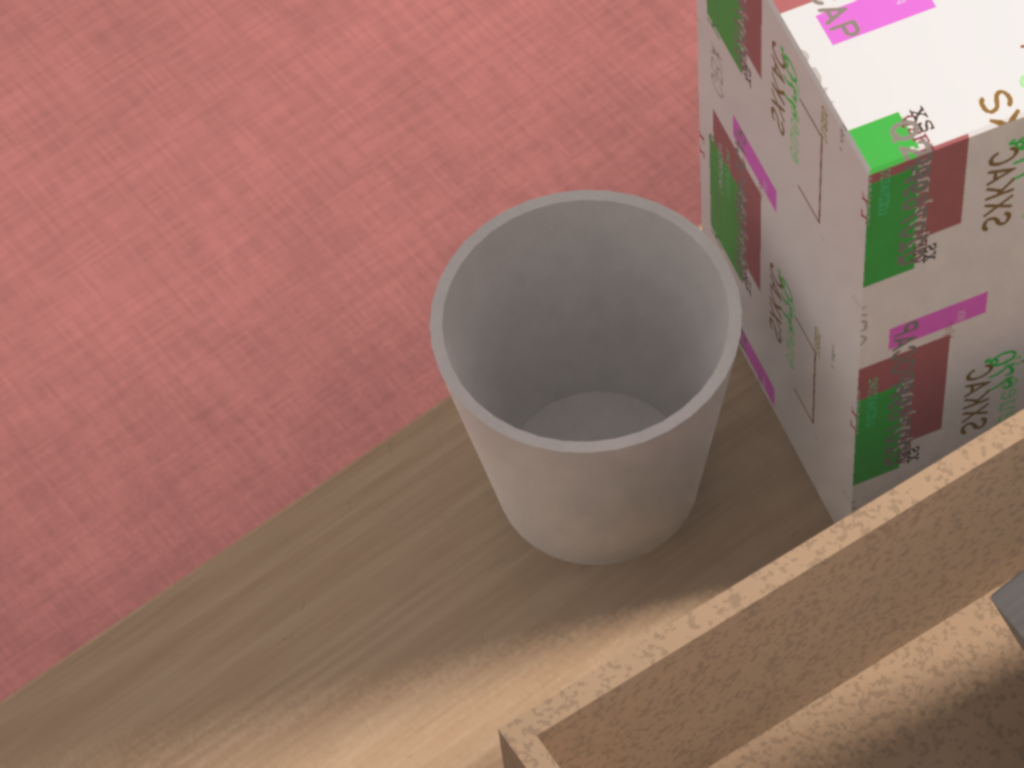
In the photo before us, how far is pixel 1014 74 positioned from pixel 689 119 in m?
1.334

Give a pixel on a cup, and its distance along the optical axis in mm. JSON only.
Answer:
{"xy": [589, 365], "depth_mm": 864}

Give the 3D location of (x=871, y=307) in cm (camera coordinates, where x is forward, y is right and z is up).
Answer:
(75.1, 8.1, 1.7)

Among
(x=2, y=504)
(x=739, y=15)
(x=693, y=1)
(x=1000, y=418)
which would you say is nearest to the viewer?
(x=739, y=15)

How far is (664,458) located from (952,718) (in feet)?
0.325

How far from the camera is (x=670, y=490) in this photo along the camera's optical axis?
82.0 centimetres

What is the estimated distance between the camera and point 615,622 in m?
0.841

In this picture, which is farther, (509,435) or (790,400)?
(790,400)

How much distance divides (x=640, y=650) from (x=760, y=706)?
0.064 meters

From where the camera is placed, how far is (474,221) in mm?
2016

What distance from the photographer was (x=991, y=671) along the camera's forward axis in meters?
0.824

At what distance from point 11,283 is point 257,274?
0.150 metres

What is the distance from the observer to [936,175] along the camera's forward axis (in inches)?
28.20

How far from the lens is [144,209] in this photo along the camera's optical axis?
2036 mm

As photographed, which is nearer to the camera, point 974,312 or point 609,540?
point 974,312

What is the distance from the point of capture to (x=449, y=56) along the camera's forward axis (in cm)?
208.3

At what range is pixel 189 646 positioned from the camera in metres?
0.845

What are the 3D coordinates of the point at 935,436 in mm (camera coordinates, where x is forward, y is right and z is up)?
(814, 104, -13)
